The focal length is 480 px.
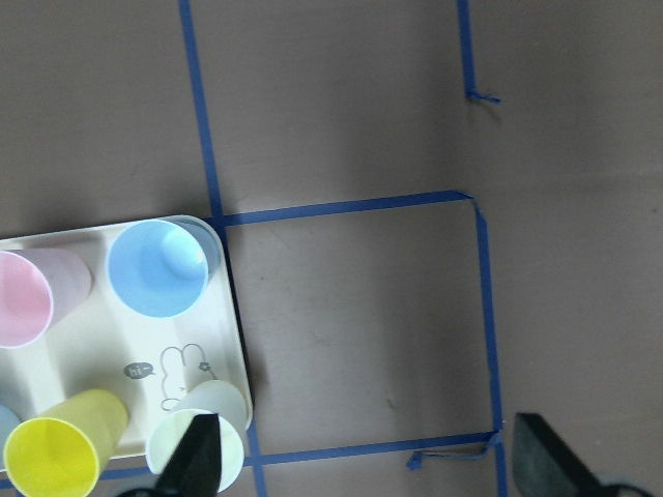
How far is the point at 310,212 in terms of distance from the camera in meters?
0.439

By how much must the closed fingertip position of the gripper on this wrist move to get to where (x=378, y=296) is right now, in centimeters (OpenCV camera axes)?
(2.9, -1.4, 29.0)

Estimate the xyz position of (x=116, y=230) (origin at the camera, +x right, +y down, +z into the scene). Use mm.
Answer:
(-199, -19, 440)

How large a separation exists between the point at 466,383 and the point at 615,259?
0.593 feet

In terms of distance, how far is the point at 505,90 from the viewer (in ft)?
1.391

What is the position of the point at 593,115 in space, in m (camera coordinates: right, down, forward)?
(0.231, -0.120, 0.427)

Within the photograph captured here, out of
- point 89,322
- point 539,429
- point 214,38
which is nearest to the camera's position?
point 539,429

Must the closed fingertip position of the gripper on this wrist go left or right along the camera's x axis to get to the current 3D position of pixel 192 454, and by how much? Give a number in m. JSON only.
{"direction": "left", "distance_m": 0.048}

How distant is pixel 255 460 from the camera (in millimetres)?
473

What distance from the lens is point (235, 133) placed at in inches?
16.88

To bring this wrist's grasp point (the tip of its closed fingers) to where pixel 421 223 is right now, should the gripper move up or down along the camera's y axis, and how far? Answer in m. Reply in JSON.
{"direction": "up", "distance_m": 0.083}

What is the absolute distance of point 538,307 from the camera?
452 millimetres

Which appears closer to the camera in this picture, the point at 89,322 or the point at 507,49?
the point at 507,49

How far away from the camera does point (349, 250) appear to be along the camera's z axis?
444 mm

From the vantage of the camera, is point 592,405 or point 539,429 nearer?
point 539,429

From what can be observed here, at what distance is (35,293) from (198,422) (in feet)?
1.238

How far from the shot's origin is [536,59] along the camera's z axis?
0.420 m

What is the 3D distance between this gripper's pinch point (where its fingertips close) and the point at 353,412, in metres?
0.322

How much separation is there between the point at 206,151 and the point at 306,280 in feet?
0.482

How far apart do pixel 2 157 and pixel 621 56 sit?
55.7cm

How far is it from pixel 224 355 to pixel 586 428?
1.180 feet

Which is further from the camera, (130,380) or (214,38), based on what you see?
(130,380)

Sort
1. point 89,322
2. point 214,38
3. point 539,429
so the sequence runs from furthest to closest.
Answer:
1. point 89,322
2. point 214,38
3. point 539,429

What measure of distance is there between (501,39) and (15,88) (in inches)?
16.92

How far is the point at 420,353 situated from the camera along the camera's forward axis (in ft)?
1.502

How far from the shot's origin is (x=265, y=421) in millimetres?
468

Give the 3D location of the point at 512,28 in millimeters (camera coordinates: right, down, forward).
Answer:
(155, -193, 417)
